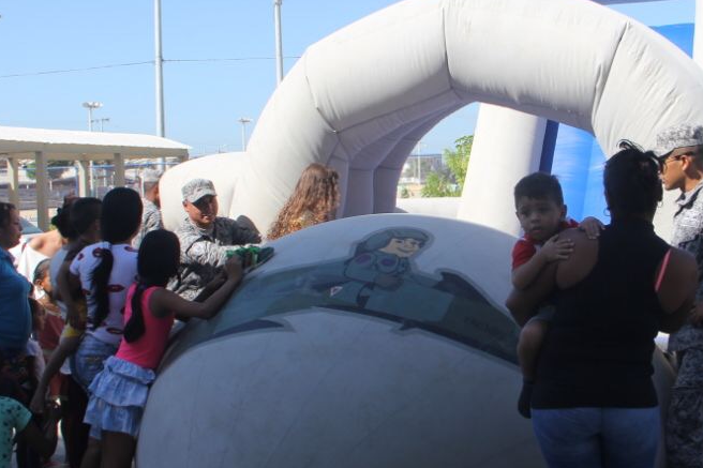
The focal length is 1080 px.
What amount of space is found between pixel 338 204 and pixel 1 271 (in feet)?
5.71

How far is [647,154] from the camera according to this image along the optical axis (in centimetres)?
350

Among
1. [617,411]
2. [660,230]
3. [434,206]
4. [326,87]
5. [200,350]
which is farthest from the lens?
[434,206]

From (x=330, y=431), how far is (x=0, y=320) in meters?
2.53

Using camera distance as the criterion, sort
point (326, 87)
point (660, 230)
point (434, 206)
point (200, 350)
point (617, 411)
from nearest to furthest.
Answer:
point (617, 411)
point (200, 350)
point (660, 230)
point (326, 87)
point (434, 206)

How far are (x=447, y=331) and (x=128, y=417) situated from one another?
1354 millimetres

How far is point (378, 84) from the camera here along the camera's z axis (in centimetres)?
672

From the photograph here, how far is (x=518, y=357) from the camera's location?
12.4ft

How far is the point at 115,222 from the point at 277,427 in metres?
1.61

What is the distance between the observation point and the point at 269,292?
169 inches

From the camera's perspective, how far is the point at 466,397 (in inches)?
150

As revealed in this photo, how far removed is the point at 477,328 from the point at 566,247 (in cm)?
87

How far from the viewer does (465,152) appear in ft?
108

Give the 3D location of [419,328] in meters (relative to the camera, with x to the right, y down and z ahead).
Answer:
(0.25, 0.35, 3.98)

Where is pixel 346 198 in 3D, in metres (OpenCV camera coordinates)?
(-0.03, -0.25, 7.85)

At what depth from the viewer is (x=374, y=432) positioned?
3.64 metres

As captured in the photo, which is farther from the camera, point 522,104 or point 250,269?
point 522,104

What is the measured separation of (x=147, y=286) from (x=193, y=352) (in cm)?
44

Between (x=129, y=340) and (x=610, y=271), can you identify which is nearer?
(x=610, y=271)

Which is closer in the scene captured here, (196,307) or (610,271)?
(610,271)

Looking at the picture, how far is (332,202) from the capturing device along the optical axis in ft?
19.3

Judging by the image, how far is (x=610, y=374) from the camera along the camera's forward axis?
3.22 metres

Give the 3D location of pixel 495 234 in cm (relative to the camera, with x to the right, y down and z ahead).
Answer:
(64, 0, 480)
